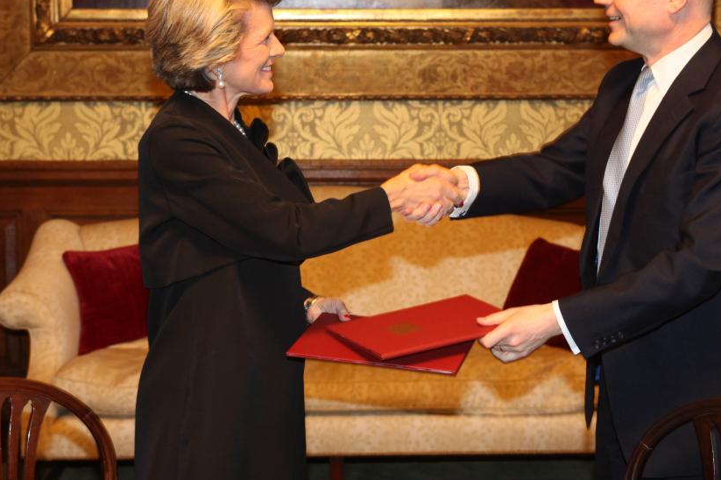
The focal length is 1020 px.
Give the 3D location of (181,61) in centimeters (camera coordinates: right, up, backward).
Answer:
(-40, 40, -228)

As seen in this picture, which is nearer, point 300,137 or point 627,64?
point 627,64

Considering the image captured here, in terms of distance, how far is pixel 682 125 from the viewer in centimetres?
218

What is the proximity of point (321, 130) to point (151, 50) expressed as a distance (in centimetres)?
248

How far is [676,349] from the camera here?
86.8 inches

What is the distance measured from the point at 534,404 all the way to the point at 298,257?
1.89m

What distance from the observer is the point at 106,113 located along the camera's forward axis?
4747mm

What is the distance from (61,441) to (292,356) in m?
1.89

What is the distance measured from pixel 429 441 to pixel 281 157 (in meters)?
1.57

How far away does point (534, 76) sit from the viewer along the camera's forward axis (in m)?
4.70

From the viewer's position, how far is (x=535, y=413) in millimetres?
3837

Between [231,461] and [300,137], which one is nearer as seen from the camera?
[231,461]

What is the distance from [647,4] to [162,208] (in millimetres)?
1178

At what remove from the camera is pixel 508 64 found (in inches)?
185

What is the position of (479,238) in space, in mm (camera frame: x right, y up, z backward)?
(532, 6, -4545)

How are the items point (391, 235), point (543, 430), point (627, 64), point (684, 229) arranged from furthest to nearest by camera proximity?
point (391, 235) > point (543, 430) > point (627, 64) > point (684, 229)

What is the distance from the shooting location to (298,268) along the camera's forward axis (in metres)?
2.37

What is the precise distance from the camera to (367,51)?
184 inches

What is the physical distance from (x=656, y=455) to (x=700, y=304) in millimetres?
336

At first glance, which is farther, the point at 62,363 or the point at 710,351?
the point at 62,363

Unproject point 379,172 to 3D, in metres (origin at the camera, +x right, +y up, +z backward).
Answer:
(0.09, 0.31, -4.78)

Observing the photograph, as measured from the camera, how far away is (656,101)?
91.9 inches

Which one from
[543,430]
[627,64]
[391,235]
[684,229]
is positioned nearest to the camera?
[684,229]
